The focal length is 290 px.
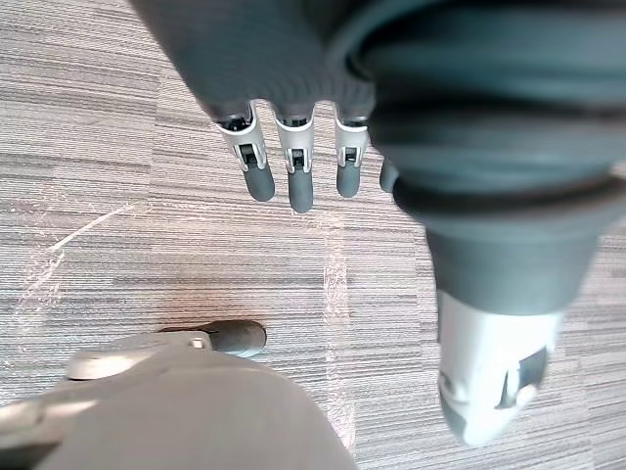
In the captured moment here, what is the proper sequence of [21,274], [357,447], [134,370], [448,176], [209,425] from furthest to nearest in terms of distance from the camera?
[357,447]
[21,274]
[134,370]
[209,425]
[448,176]

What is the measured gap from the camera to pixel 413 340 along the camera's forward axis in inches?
24.28

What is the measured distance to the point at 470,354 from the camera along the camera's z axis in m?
0.064

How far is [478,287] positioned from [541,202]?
1.9 cm

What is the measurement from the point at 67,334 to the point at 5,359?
0.283 ft

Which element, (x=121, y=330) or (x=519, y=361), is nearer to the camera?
(x=519, y=361)

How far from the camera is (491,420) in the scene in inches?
3.54

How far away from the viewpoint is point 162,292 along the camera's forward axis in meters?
0.506

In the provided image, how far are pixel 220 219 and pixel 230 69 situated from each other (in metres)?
0.510

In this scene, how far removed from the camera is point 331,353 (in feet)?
1.853

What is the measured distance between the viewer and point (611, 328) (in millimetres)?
799

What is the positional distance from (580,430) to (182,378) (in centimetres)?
98.2

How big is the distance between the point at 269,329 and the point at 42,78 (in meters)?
0.588

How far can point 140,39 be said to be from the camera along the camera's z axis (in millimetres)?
560

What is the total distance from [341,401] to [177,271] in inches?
15.13

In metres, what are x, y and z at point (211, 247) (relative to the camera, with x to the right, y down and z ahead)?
(-0.197, 0.009, 0.537)

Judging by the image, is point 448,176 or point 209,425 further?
point 209,425

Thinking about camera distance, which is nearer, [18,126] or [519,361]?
[519,361]

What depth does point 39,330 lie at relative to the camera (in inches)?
17.94

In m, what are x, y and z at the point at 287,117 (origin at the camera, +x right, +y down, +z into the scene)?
(-0.011, -0.040, 0.094)

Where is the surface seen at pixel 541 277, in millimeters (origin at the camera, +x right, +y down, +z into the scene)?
(38, 6, 51)

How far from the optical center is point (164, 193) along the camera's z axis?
1.746ft

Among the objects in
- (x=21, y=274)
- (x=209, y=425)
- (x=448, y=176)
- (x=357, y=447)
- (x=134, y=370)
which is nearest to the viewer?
(x=448, y=176)
